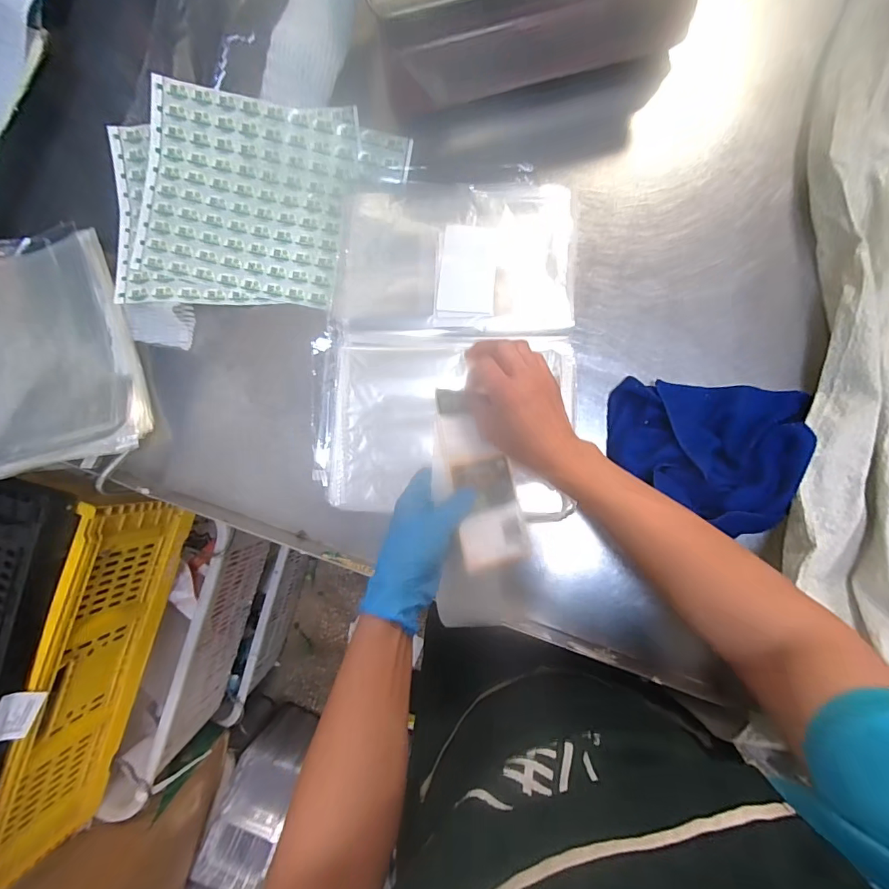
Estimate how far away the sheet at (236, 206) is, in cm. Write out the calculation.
Opposite edges: (116, 185), (354, 185)
Real span ≈ 26.9 cm
Span in the image = 354 − 116 = 238 px
Focal length ≈ 440 px
Depth = focal length × real span ÷ span in the image = 440 × 26.9 ÷ 238 = 49.7 cm
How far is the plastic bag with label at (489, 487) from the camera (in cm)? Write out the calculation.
Opposite edges: (446, 388), (497, 567)
Real span ≈ 17.6 cm
Span in the image = √((497 − 446)² + (567 − 388)²) = 186 px
Depth = focal length × real span ÷ span in the image = 440 × 17.6 ÷ 186 = 41.6 cm
